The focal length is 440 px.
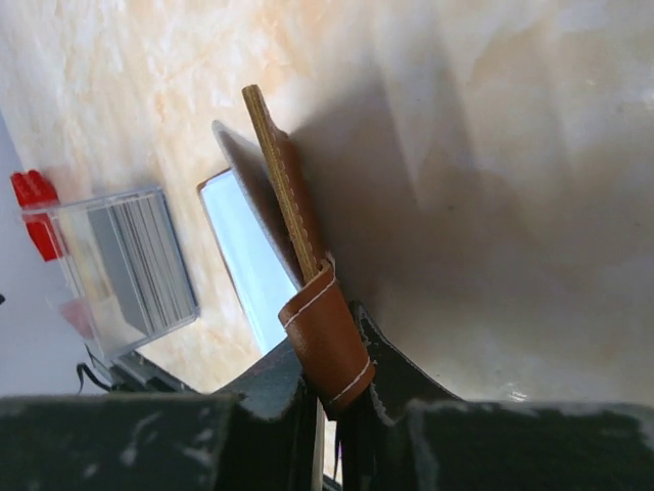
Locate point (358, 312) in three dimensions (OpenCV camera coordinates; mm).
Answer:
(9, 20, 131)

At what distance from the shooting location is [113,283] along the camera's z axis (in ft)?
0.883

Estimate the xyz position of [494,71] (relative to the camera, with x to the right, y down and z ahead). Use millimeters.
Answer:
(38, -40, 99)

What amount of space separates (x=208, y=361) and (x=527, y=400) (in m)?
0.249

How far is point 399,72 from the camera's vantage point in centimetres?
11.9

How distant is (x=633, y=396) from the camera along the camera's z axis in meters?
0.097

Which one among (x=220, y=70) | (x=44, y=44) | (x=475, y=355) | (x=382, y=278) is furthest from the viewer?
(x=44, y=44)

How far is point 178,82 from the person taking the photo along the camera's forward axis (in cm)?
22.0

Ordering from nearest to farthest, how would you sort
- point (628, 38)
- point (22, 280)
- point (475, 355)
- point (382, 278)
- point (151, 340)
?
point (628, 38)
point (475, 355)
point (382, 278)
point (151, 340)
point (22, 280)

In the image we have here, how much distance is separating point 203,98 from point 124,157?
143 millimetres

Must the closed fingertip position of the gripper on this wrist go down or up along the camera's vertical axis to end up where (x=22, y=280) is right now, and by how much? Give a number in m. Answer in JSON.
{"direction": "down", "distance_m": 0.037}

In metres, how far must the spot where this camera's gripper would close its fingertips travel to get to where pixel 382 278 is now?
0.018

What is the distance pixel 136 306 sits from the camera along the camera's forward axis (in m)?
0.277

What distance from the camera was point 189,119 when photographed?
0.224 m

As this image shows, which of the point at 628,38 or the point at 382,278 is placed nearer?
the point at 628,38

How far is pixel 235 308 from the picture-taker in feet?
0.838

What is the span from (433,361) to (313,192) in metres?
0.074

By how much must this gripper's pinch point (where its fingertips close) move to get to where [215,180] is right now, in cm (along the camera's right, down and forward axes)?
(-5.5, -5.1, 5.3)

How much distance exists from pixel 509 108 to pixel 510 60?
0.010 meters

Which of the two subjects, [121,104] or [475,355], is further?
[121,104]

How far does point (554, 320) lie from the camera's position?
10.7 centimetres

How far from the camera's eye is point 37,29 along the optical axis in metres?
0.385

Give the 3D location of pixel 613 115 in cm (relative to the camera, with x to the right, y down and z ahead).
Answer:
(5.7, -2.6, 8.4)

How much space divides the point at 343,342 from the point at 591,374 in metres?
0.064

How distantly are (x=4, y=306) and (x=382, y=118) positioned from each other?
82.0 centimetres

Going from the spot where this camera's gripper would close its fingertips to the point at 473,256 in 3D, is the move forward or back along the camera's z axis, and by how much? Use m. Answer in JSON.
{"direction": "back", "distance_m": 0.029}
